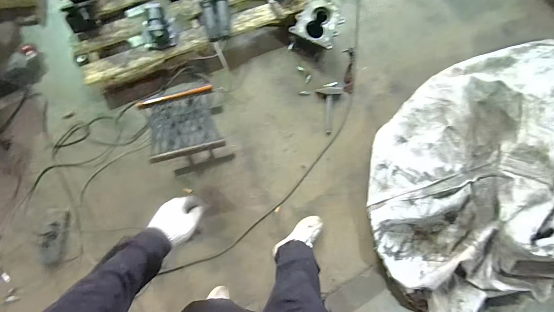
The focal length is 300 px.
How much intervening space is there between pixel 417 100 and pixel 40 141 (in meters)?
1.733

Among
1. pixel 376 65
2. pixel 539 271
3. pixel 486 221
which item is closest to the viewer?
pixel 539 271

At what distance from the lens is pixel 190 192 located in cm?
132.1

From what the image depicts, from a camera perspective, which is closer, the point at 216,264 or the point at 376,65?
the point at 216,264

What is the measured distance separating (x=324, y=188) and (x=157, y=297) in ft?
2.889

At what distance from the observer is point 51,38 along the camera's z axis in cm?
132.6

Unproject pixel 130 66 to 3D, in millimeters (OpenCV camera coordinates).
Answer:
(-666, -405, 1316)

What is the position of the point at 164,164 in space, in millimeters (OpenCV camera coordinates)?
(-515, 37, 1329)

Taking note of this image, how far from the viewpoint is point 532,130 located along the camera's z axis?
1307 millimetres

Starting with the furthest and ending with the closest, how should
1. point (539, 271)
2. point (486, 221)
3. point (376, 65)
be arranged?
point (376, 65) > point (486, 221) > point (539, 271)

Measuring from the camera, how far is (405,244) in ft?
4.132

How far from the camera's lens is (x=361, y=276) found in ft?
4.372

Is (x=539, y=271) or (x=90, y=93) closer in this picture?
(x=539, y=271)

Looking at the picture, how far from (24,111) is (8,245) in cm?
60.1

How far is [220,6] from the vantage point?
4.311 ft

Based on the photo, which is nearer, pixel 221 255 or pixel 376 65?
pixel 221 255

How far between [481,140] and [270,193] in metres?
0.949

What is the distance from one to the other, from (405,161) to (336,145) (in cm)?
31.7

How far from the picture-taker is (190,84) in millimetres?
1420

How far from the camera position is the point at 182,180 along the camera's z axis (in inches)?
53.24

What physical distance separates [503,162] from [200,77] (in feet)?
4.484

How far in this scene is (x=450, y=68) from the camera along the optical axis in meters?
1.494

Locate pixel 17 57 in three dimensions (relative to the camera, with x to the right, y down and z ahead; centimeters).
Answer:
(-114.2, -43.5, 124.8)
